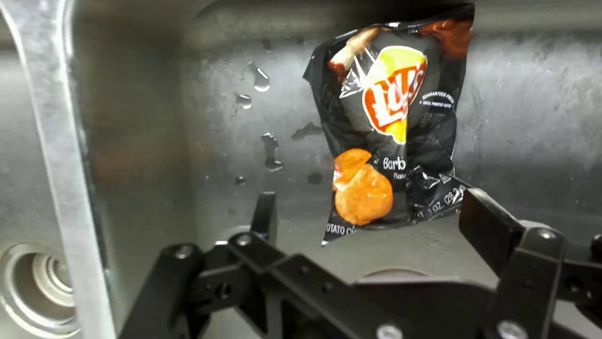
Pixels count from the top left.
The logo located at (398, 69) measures 3 cm across.
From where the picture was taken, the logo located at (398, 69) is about 22 cm away.
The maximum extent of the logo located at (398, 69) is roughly 6 cm.
